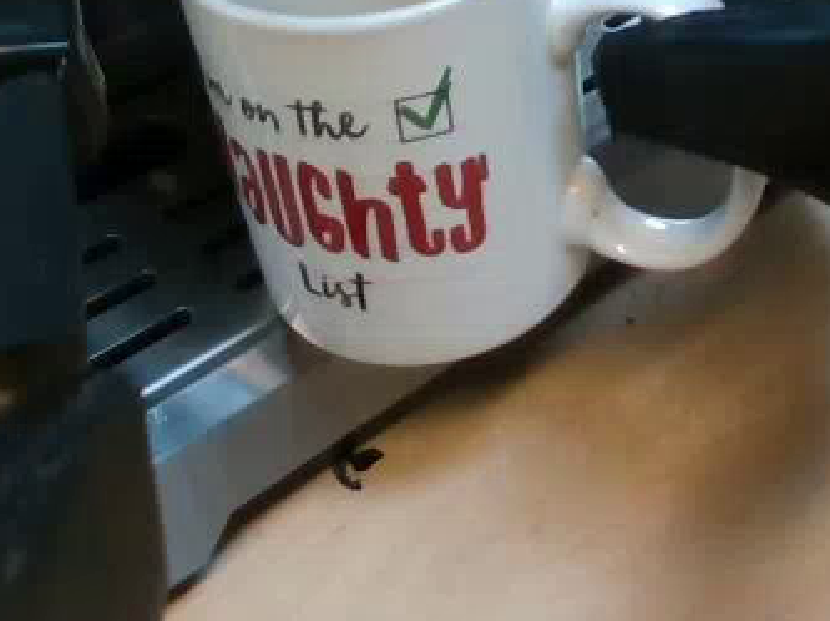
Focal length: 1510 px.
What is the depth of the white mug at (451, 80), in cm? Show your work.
Physical size ~ 10.2 cm
Edge pixels: (228, 147), (716, 2)
Apparent size = sqrt((716 - 228)**2 + (147 - 2)**2) = 509 px
Distance from the camera = focal length * physical size / apparent size = 1510 * 10.2 / 509 = 30.3 cm
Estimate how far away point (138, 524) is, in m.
0.11
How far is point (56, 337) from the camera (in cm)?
17.8
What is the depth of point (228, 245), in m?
0.37
